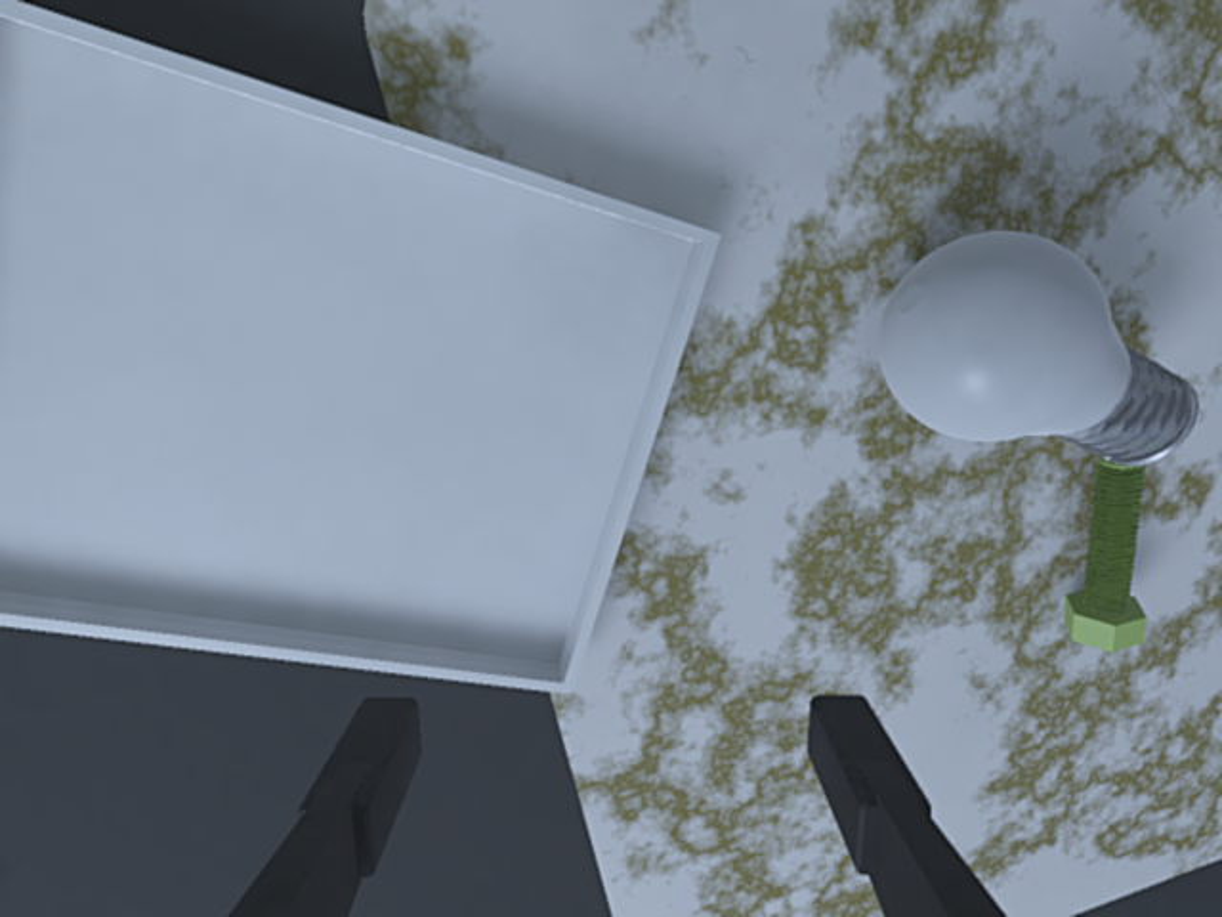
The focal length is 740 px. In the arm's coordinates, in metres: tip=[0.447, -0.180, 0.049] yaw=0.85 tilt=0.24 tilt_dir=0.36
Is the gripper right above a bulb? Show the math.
Bulb: at (1026, 352)
Where the gripper would land: (550, 531)
Gap right in the picture ≈ 0.092 m
Gap up in the picture ≈ 0.049 m
Picture right, in the arm's axes = (cos(yaw), sin(yaw)) = (cos(0.85), sin(0.85)) = (0.660, 0.751)
Picture up, in the arm's axes = (-sin(yaw), cos(yaw)) = (-0.751, 0.660)
Move = gap right * picture right + gap up * picture up = 0.092 * (0.660, 0.751) + 0.049 * (-0.751, 0.660) = (0.024, 0.101) m
Goal = tip + move = (0.447, -0.180) + (0.024, 0.101) = (0.471, -0.079) m
Distance to move = sqrt(0.024^2 + 0.101^2) = 0.104 m
Lined up (within 0.02 m)? 0.104 >= 0.02, so no
